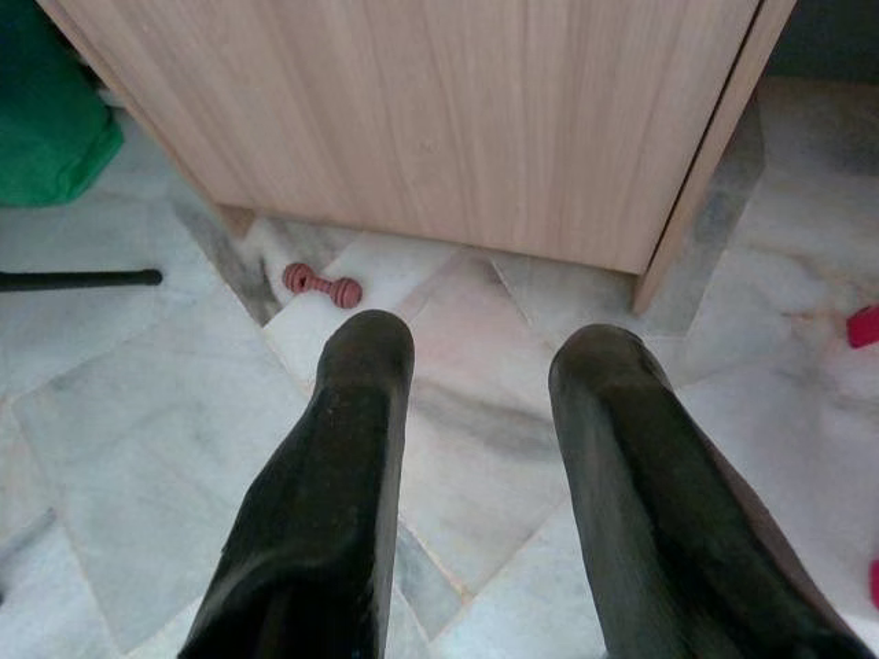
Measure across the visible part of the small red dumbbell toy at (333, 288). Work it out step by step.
Actual size ~ 11.3 cm
Opposite edges: (285, 273), (362, 298)
Size in pixels = sqrt((362 - 285)**2 + (298 - 273)**2) = 81 px
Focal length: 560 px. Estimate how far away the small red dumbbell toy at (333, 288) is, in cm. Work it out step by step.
Depth = focal length * actual size / size in pixels = 560 * 11.3 / 81 = 78.1 cm
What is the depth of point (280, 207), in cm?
69.9
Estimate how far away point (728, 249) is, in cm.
72.2
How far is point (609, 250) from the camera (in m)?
0.58
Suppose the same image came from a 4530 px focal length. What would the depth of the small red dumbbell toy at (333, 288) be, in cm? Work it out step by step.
Depth = focal length * actual size / size in pixels = 4530 * 11.3 / 81 = 632.0 cm
